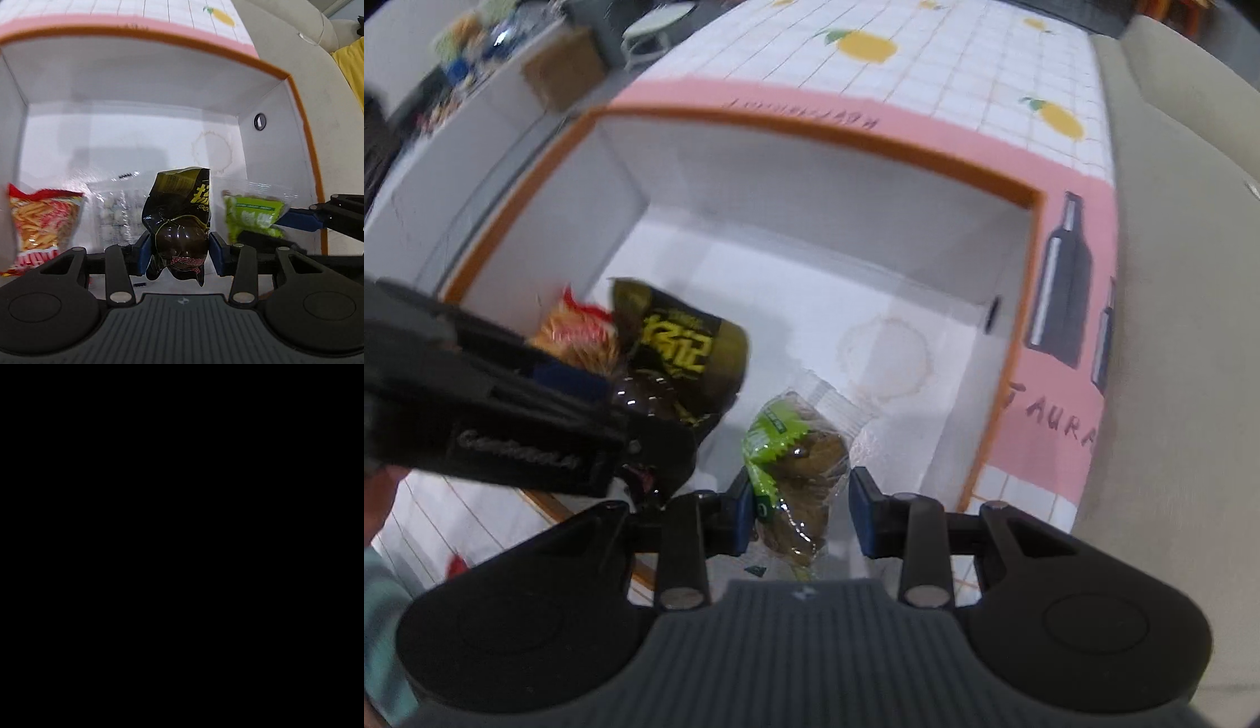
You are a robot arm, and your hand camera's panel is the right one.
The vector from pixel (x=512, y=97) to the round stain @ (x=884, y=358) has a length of 1681 mm.
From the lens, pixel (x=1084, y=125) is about 320 mm away.
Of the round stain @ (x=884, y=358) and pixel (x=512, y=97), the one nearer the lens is the round stain @ (x=884, y=358).
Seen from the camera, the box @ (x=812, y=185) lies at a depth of 226 mm.
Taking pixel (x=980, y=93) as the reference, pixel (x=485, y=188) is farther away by 710 mm.
